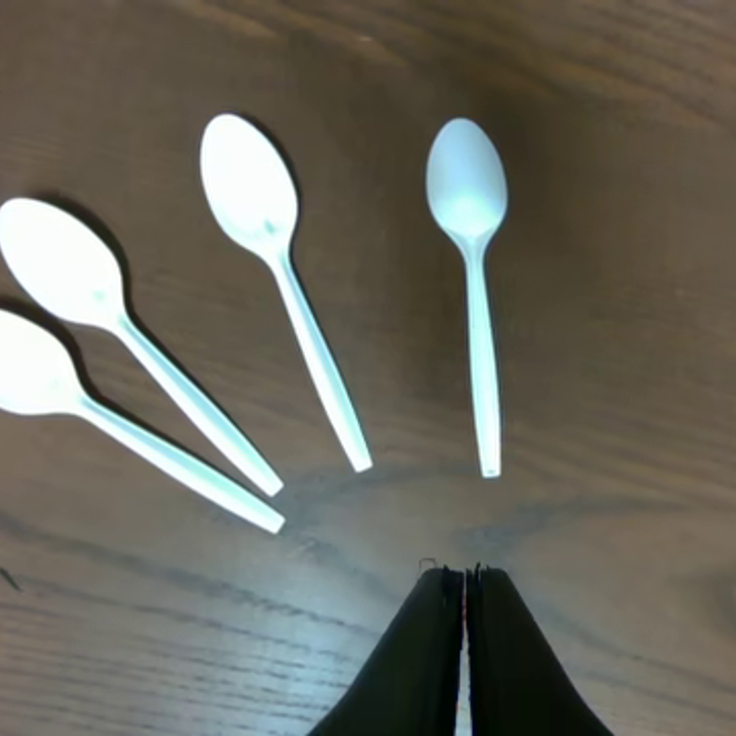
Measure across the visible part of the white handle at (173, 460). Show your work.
Physical size ≈ 10.2 cm
Endpoints: (82, 402), (278, 527)
Size in the image = √((278 - 82)² + (527 - 402)²) = 232 px
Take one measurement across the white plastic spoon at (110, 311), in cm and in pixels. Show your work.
Physical size ≈ 17.2 cm
Endpoints: (3, 204), (281, 482)
Size in the image = √((281 - 3)² + (482 - 204)²) = 393 px
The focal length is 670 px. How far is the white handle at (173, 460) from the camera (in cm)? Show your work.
Distance from the camera = focal length · physical size / size in the image = 670 · 10.2 / 232 = 29.5 cm
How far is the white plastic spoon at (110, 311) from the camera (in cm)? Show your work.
Distance from the camera = focal length · physical size / size in the image = 670 · 17.2 / 393 = 29.3 cm
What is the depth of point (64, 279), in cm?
29.1
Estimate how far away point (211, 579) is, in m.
0.291
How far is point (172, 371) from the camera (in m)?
0.295
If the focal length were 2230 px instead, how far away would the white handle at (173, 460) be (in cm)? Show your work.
Distance from the camera = focal length · physical size / size in the image = 2230 · 10.2 / 232 = 98.0 cm
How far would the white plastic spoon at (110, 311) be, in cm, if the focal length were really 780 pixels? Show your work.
Distance from the camera = focal length · physical size / size in the image = 780 · 17.2 / 393 = 34.1 cm
